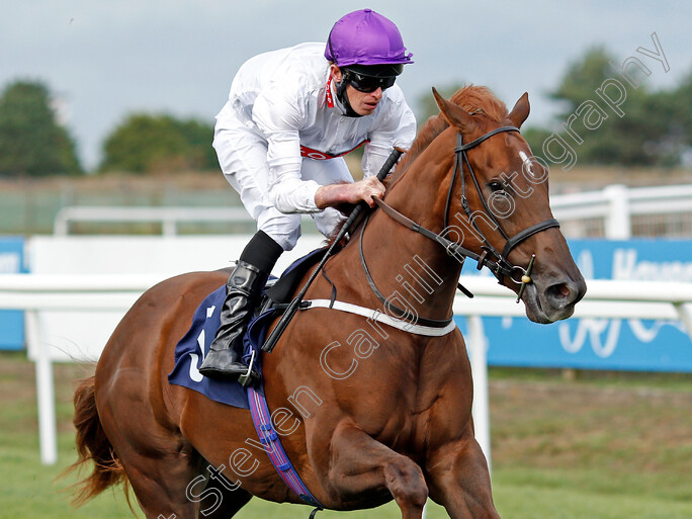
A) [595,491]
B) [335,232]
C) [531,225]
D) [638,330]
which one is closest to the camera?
[531,225]

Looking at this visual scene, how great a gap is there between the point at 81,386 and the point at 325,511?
227 cm

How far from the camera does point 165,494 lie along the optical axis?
26.4 feet

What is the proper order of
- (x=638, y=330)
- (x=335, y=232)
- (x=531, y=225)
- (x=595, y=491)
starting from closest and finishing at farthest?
(x=531, y=225)
(x=335, y=232)
(x=595, y=491)
(x=638, y=330)

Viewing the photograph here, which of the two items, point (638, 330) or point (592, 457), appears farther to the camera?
point (638, 330)

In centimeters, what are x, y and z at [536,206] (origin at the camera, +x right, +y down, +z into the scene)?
(53, -15, 551)

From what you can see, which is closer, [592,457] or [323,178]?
[323,178]

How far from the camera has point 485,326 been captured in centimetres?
1641

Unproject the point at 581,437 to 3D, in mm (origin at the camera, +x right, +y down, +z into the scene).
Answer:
(1574, 1191, 13282)

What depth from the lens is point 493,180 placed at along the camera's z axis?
5627 millimetres

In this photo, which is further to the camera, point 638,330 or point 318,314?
point 638,330

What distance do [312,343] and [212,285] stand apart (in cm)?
179

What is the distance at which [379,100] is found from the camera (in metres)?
6.83

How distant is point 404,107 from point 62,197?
158ft

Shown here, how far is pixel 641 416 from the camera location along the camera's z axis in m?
14.2

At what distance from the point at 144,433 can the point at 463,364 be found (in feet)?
6.82

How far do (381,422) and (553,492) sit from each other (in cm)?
496

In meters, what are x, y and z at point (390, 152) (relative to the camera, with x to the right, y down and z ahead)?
(0.17, -0.41, 7.63)

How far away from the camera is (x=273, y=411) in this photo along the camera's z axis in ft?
21.9

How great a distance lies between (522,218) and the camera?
551 centimetres

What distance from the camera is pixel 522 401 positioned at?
15687mm

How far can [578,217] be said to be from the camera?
16995 millimetres

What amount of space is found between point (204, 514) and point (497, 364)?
8.36 metres
